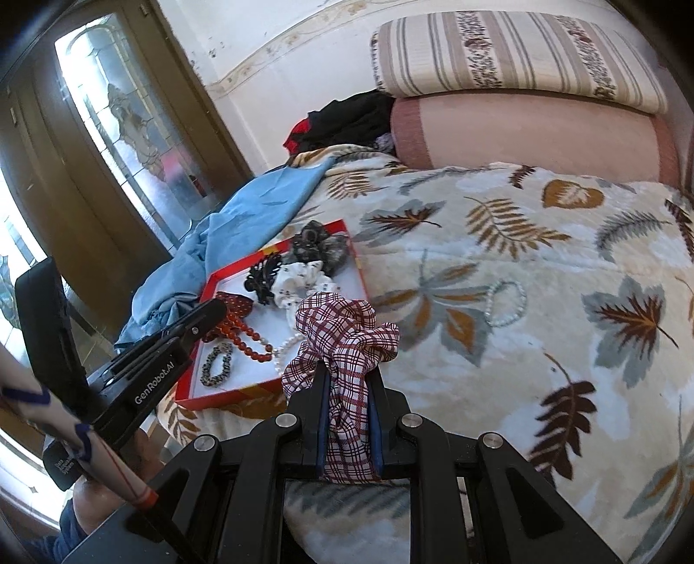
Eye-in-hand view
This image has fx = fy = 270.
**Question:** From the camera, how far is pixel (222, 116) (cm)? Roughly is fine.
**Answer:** Approximately 97 centimeters

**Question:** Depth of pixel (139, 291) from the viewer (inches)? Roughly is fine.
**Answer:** Approximately 23 inches

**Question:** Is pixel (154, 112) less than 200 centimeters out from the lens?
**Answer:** Yes

